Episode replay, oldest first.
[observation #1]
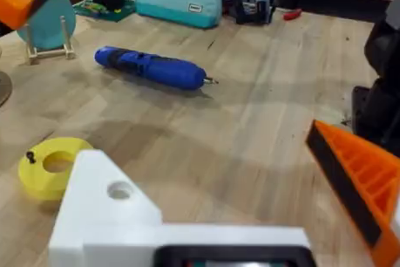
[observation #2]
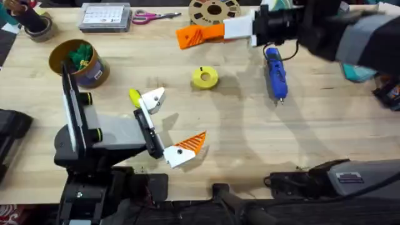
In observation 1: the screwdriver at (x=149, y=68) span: 213 mm
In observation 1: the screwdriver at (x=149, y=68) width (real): 45 mm
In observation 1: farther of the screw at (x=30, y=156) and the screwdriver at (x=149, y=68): The screwdriver
